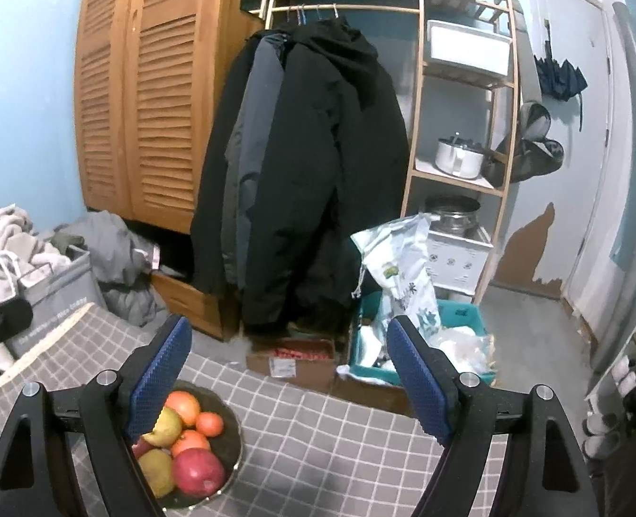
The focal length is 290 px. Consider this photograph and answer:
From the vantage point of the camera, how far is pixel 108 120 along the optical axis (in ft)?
2.439

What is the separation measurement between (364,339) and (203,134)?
2.185 feet

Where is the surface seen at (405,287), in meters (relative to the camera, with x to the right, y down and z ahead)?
(0.204, 0.069, 0.659)

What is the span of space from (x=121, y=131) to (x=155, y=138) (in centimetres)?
17.7

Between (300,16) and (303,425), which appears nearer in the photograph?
(303,425)

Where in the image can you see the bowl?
[234, 462]

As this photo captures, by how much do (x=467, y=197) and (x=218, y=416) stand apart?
0.963 metres

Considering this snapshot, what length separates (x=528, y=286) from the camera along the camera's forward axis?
150.6 cm

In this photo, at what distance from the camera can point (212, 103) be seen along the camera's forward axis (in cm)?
62.9

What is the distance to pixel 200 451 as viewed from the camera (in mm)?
305

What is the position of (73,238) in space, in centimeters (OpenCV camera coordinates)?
(-70.7, -5.0, 63.2)

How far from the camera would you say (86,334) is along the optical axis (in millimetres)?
495

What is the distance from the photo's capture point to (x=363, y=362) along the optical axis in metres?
0.635

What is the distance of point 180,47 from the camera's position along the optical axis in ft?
1.886

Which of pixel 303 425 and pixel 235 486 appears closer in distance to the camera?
pixel 235 486

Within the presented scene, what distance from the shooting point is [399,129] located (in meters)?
0.831

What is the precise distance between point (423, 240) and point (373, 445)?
0.474 meters

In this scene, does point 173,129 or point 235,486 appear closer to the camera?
point 235,486
